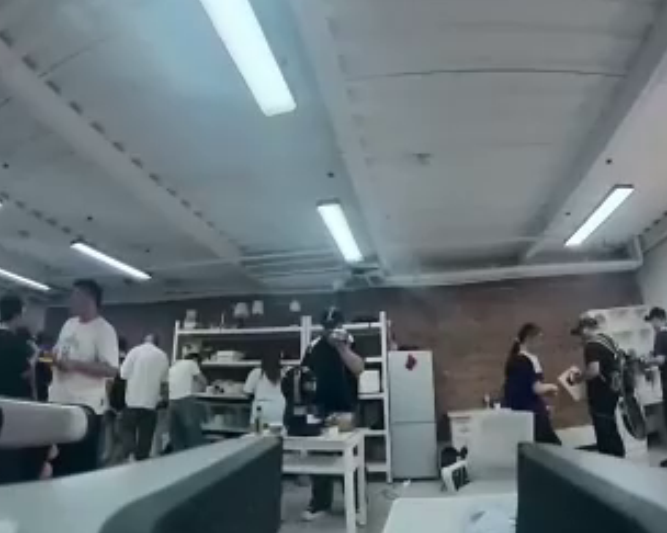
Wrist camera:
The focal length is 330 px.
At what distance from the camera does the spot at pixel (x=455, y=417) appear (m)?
Close to 3.47 meters.
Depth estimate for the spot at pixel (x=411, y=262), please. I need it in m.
Looks like 4.58 meters.
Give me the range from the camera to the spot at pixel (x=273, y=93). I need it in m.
Roughly 1.63 meters.
